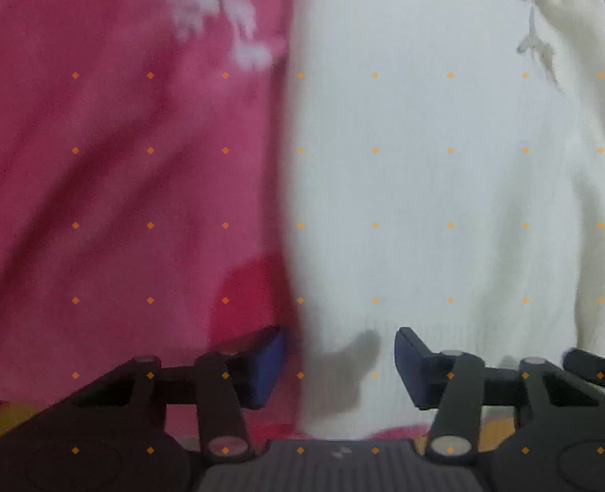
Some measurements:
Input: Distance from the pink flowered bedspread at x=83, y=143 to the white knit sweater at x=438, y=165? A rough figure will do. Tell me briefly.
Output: I get 16 cm.
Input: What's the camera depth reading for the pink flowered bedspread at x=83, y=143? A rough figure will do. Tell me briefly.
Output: Depth: 12 cm.
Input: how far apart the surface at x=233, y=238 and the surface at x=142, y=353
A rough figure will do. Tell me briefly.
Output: Approximately 6 cm.
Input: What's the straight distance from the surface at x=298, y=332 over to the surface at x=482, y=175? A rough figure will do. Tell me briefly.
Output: I'd say 14 cm.
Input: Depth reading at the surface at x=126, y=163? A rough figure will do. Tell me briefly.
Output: About 12 cm from the camera.
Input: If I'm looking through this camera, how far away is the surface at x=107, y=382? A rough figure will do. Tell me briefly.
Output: I'd say 8 cm.
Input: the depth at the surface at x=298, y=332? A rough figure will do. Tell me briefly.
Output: 15 cm from the camera.
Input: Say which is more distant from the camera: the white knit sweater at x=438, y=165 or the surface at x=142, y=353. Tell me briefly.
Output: The white knit sweater at x=438, y=165 lies farther out.
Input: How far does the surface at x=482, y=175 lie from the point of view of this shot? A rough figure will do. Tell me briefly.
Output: Close to 19 cm.
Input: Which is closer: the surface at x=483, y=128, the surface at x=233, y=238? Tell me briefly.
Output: The surface at x=233, y=238, by the look of it.
